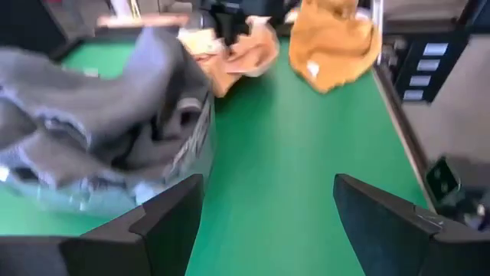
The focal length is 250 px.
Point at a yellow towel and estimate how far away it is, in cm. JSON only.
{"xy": [335, 39], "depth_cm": 49.4}
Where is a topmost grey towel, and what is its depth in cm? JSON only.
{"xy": [90, 129], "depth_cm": 18.9}
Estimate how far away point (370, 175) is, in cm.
32.4
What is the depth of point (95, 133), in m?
0.190
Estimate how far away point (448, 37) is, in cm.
55.2
